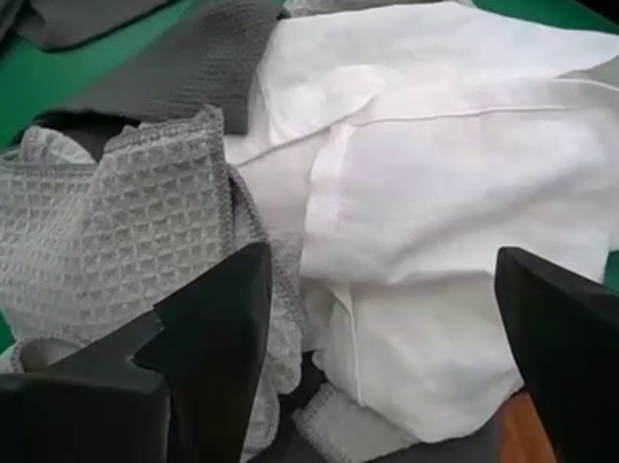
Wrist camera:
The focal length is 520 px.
TCP-closest the white cloth towel at <457, 135> or the light grey waffle towel at <118, 224>	The white cloth towel.
